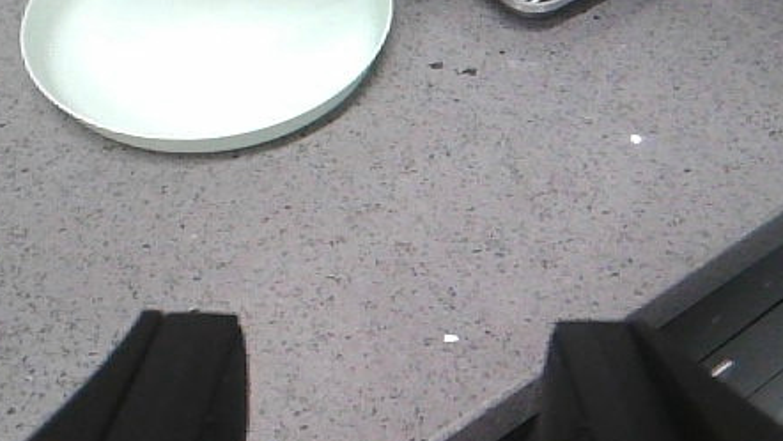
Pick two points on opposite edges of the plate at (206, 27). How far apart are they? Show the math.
Physical size ≈ 18.0 cm
Opposite edges: (22, 28), (388, 28)
Apparent size = 388 − 22 = 366 px
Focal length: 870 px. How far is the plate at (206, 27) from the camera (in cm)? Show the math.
Depth = focal length × physical size ÷ apparent size = 870 × 18.0 ÷ 366 = 42.8 cm
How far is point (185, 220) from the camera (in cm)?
37.7
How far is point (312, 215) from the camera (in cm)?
37.9
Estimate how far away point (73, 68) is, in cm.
43.2
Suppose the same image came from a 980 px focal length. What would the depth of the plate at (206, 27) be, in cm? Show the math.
Depth = focal length × physical size ÷ apparent size = 980 × 18.0 ÷ 366 = 48.2 cm
